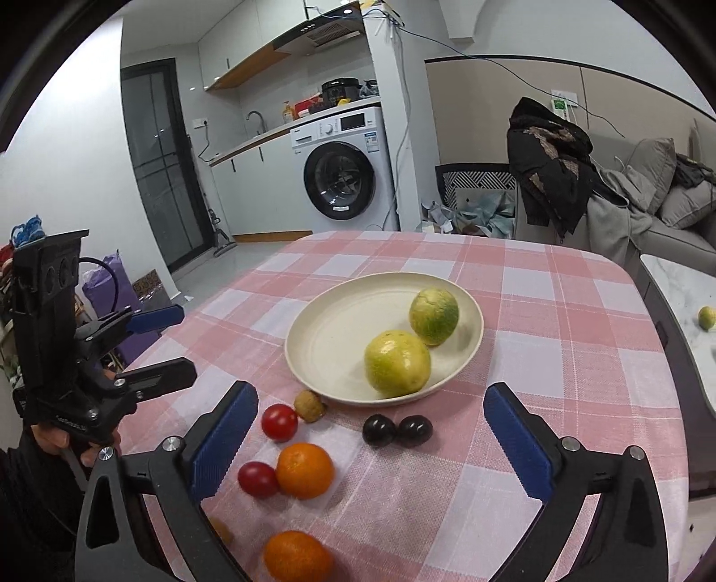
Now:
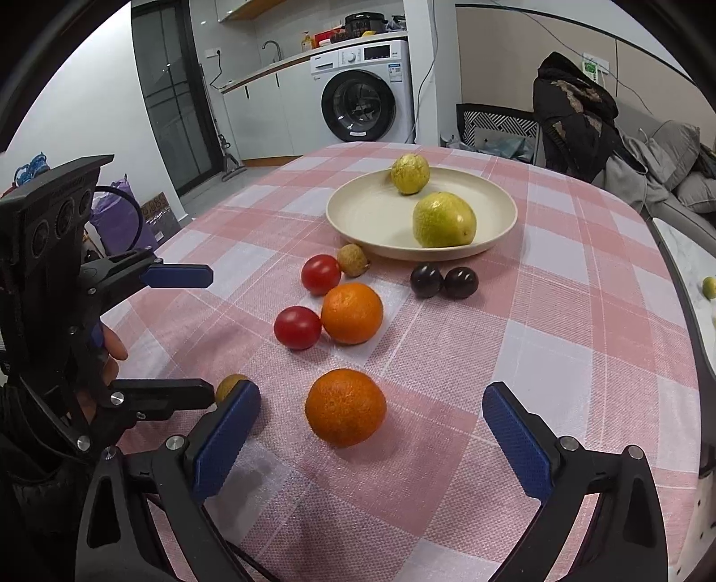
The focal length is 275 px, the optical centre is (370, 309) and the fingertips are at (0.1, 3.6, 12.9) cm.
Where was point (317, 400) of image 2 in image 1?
[269, 559]
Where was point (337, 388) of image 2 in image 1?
[285, 551]
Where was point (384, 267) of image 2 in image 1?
[341, 409]
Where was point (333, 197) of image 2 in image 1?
[293, 326]
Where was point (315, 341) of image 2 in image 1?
[275, 492]
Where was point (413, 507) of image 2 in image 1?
out of view
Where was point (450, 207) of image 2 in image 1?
[397, 356]
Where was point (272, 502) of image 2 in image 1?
out of view
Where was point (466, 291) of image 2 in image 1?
[419, 440]
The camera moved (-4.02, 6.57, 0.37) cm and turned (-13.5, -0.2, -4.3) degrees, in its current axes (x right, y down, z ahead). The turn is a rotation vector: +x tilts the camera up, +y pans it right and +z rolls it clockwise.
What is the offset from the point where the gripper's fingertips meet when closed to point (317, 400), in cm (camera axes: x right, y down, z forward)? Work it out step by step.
Match in image 1: (269, 559)
Lens distortion: too large to triangulate
Depth by eye ≈ 12.7 cm
Right of the camera ≈ -2.6 cm
Down from the camera ≈ 4.5 cm
Offset = (right, down, depth) − fingertips = (-2.6, 4.5, 12.7) − (0.1, 3.6, 12.9) = (-2.7, 0.9, -0.2) cm
Between the fingers? maybe
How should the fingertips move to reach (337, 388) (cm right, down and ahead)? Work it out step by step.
Match in image 1: (285, 551)
Lens distortion: too large to triangulate
Depth by eye ≈ 12.8 cm
Right of the camera = (x − centre x) × depth ÷ focal length = (337 − 370) × 12.8 ÷ 275 = -1.5 cm
Down from the camera = (y − centre y) × depth ÷ focal length = (388 − 309) × 12.8 ÷ 275 = 3.7 cm
Offset = (right, down, depth) − fingertips = (-1.5, 3.7, 12.8) − (0.1, 3.6, 12.9) = (-1.6, 0.1, -0.1) cm
Between the fingers? yes
